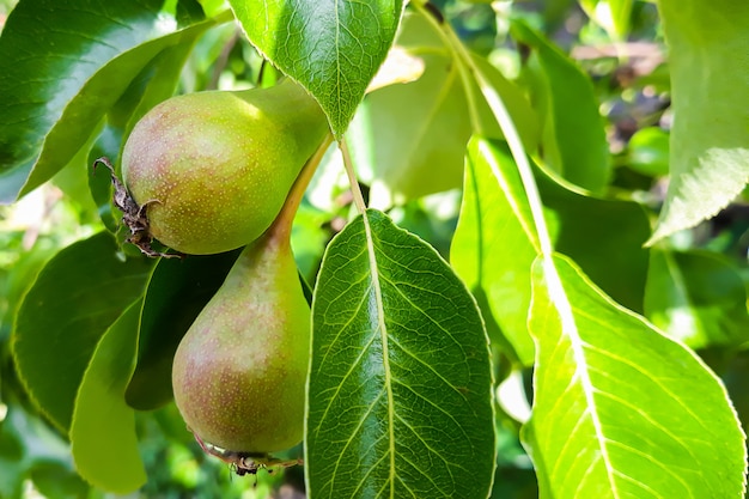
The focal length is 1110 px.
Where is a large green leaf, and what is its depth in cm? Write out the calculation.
Pixel: (515, 242)
Opposite edges: (460, 223), (646, 268)
Size in the image = sqrt((646 - 460)**2 + (268 - 223)**2) = 191 px
Physical size ~ 5.1 cm
Depth = focal length * physical size / size in the image = 1110 * 5.1 / 191 = 29.6 cm
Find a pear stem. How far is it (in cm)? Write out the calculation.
Pixel: (296, 196)
Opposite edges: (274, 241), (328, 134)
Size in the image = sqrt((328 - 274)**2 + (241 - 134)**2) = 120 px
Physical size ~ 2.8 cm
Depth = focal length * physical size / size in the image = 1110 * 2.8 / 120 = 25.9 cm
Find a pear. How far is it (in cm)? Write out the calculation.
Pixel: (249, 354)
Opposite edges: (230, 450), (273, 230)
Size in the image = sqrt((273 - 230)**2 + (450 - 230)**2) = 224 px
Physical size ~ 4.9 cm
Depth = focal length * physical size / size in the image = 1110 * 4.9 / 224 = 24.3 cm
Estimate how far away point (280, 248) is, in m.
0.259
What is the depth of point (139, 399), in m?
0.281
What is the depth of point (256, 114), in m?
0.246
